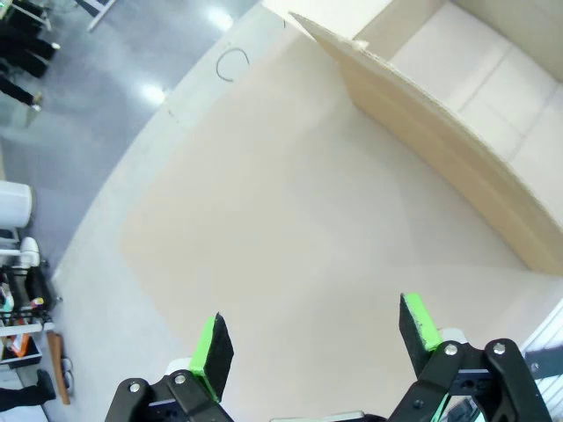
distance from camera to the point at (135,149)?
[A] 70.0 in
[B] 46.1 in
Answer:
[A]
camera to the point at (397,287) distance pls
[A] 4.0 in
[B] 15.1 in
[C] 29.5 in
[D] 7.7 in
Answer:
[B]
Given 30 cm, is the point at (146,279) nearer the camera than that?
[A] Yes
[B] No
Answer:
[B]
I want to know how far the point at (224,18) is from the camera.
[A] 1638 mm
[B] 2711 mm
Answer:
[A]
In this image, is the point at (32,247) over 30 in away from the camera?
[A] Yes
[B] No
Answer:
[A]
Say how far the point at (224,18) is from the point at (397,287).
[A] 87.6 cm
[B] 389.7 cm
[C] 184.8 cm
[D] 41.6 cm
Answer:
[C]
